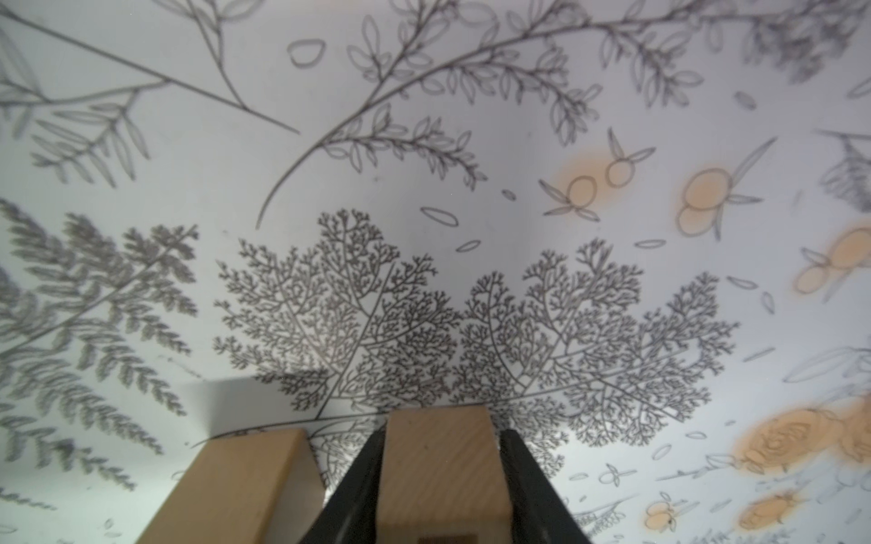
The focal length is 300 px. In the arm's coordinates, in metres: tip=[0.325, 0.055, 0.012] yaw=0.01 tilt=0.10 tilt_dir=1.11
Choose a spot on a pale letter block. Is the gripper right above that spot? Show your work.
Pale letter block: at (438, 465)
Going straight down, the gripper lands at: (441, 444)
Offset right in the picture ≈ -0.002 m
Offset up in the picture ≈ 0.012 m, ignoring height (the point only appears below the landing spot because of the viewpoint)
Picture right, in the arm's axes = (cos(yaw), sin(yaw)) = (cos(0.01), sin(0.01)) = (1.000, 0.010)
Picture up, in the arm's axes = (-sin(yaw), cos(yaw)) = (-0.010, 1.000)
Move = offset right * picture right + offset up * picture up = -0.002 * (1.000, 0.010) + 0.012 * (-0.010, 1.000) = (-0.002, 0.012) m
Target = tip + move = (0.325, 0.055) + (-0.002, 0.012) = (0.323, 0.067) m
Length of the move = sqrt((-0.002)^2 + 0.012^2) = 0.012 m
Lined up (within 0.02 m)? 0.012 < 0.02, so yes
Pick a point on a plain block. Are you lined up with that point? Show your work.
Plain block: at (244, 485)
Going straight down, the gripper lands at: (441, 444)
Offset right in the picture ≈ -0.051 m
Offset up in the picture ≈ 0.008 m, ignoring height (the point only appears below the landing spot because of the viewpoint)
Picture right, in the arm's axes = (cos(yaw), sin(yaw)) = (cos(0.01), sin(0.01)) = (1.000, 0.010)
Picture up, in the arm's axes = (-sin(yaw), cos(yaw)) = (-0.010, 1.000)
Move = offset right * picture right + offset up * picture up = -0.051 * (1.000, 0.010) + 0.008 * (-0.010, 1.000) = (-0.051, 0.007) m
Target = tip + move = (0.325, 0.055) + (-0.051, 0.007) = (0.274, 0.062) m
Length of the move = sqrt((-0.051)^2 + 0.007^2) = 0.051 m
Lined up (within 0.02 m)? 0.051 >= 0.02, so no
